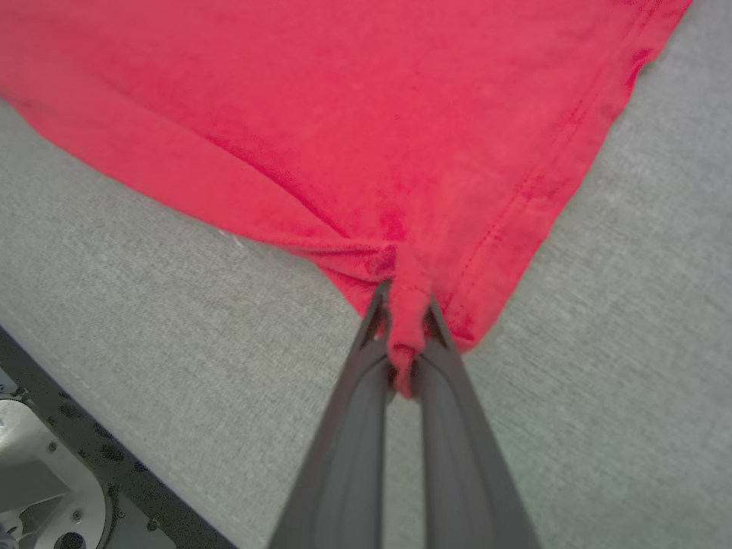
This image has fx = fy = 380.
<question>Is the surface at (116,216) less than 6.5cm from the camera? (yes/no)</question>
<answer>No</answer>
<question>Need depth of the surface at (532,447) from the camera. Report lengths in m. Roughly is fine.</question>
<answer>0.12m</answer>
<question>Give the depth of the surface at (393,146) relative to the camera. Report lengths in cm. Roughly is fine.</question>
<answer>15cm</answer>
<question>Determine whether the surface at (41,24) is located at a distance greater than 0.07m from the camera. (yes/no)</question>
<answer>Yes</answer>
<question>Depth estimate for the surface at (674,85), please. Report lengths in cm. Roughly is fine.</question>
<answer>15cm</answer>
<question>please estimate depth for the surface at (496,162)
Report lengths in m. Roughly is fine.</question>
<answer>0.14m</answer>
